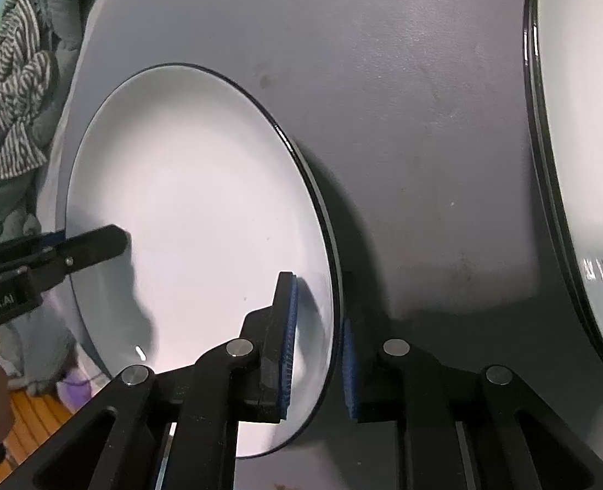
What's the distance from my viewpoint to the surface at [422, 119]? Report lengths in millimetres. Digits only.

94

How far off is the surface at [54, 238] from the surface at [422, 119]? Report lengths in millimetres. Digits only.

198

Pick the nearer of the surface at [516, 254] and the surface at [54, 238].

surface at [516, 254]

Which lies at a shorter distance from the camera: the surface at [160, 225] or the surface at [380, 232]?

surface at [380, 232]

